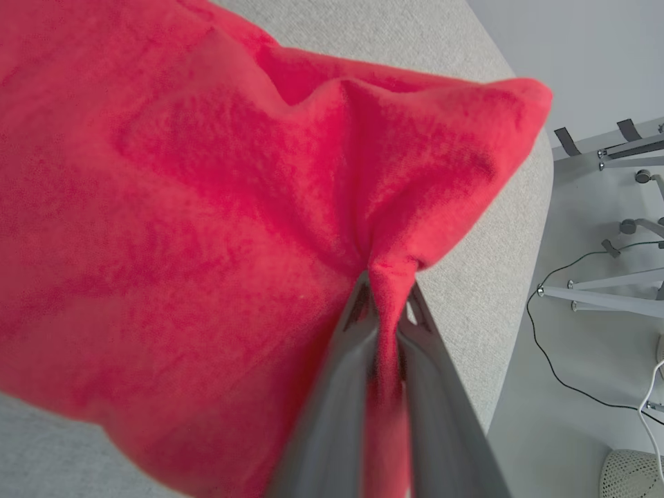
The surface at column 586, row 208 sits 1159 mm from the camera.
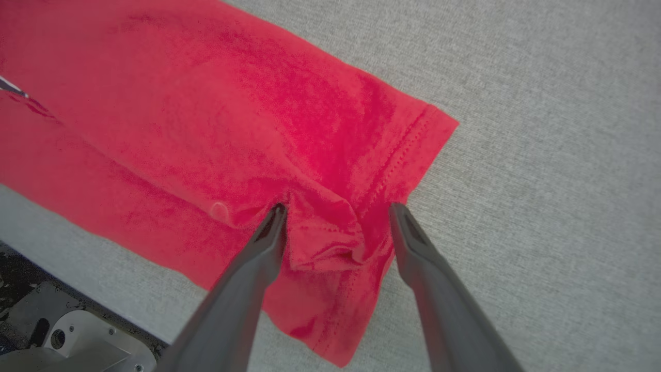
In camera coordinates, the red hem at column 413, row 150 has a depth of 118 mm.
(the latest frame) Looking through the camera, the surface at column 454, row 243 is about 122 mm away.
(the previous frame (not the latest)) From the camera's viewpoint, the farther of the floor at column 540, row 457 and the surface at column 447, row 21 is the floor at column 540, row 457.
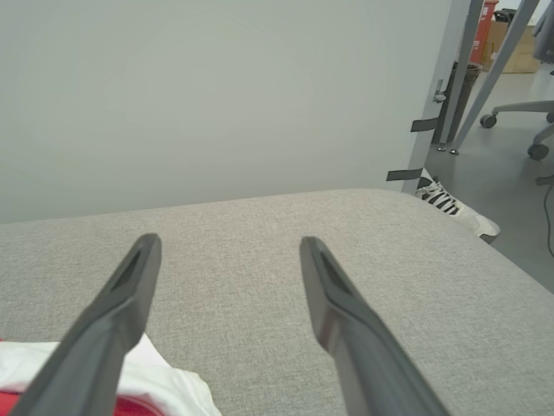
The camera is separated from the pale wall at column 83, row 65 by 432 mm.
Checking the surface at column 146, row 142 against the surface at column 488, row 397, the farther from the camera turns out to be the surface at column 146, row 142.
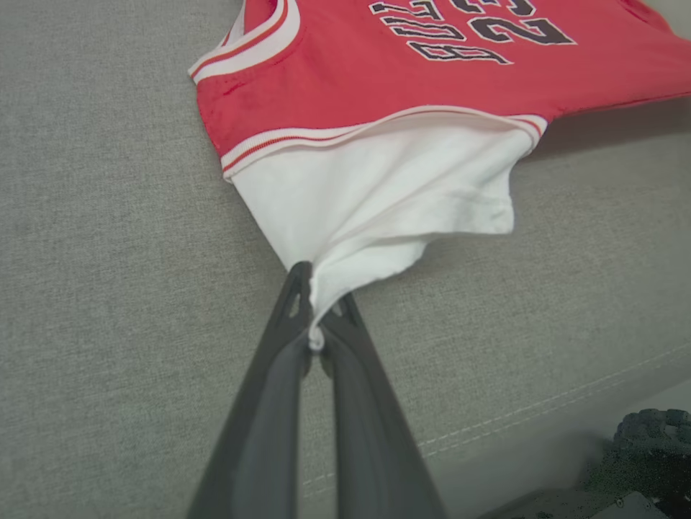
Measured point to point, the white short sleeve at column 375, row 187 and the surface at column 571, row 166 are 166 mm apart.
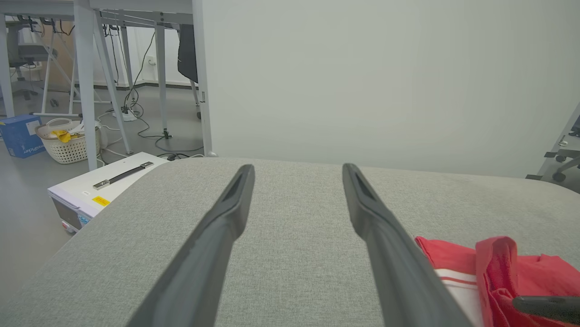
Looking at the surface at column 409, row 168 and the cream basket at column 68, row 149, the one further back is the cream basket at column 68, row 149.
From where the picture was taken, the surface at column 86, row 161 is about 1034 mm away.
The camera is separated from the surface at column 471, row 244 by 299 mm.
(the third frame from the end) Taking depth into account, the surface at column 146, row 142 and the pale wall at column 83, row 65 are 133 mm apart.
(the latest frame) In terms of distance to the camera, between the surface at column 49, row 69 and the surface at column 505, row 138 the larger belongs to the surface at column 49, row 69.
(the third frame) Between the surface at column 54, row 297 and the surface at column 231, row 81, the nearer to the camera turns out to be the surface at column 54, row 297.
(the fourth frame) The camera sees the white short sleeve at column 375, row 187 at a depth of 148 mm.
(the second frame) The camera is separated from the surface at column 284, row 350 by 123 mm.
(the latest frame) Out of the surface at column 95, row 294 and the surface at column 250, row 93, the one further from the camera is the surface at column 250, row 93.
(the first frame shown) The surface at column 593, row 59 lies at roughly 393 mm from the camera.
